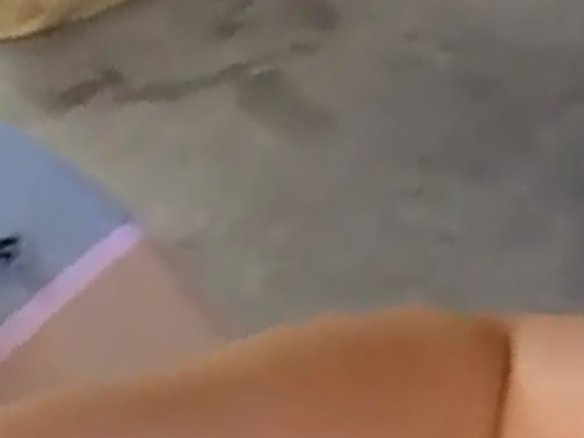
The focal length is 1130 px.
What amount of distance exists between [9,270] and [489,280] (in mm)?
1262

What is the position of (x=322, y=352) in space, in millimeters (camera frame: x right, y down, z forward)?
(9, 37, 316)

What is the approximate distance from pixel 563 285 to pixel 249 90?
1.976 ft

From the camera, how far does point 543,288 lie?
1653mm

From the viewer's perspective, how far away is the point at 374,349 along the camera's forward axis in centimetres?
33.2

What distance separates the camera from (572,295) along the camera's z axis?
1665mm

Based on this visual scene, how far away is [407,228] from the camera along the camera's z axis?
1656 millimetres

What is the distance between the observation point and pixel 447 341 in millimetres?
344

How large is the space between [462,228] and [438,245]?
0.046 metres

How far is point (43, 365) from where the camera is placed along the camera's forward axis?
419mm

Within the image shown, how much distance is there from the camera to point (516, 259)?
5.417ft

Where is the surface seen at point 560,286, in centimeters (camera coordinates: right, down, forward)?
(40.0, 10.0, 166.5)

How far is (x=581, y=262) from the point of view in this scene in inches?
65.04

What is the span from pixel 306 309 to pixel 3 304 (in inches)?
55.21

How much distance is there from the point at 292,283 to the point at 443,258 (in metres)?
0.255

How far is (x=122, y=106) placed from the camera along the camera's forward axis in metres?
1.840

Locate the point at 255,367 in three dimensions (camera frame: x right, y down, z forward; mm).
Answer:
(-10, 39, 297)
